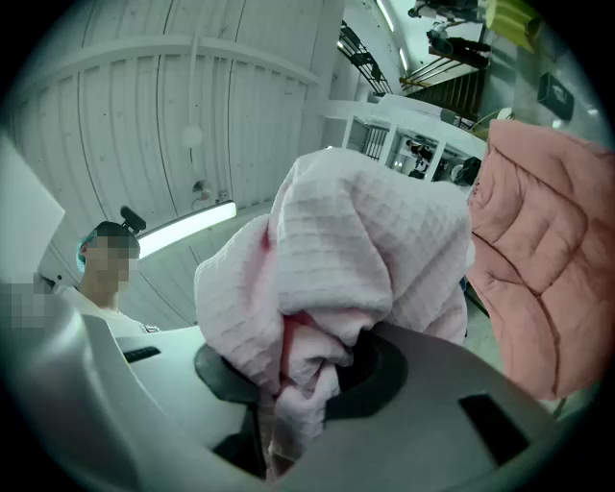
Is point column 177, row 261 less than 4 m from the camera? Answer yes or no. Yes.
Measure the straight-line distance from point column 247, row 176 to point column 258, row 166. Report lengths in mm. Approximately 205 mm.
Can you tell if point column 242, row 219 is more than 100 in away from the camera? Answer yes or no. No.
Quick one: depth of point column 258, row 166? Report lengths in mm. Approximately 1848 mm.
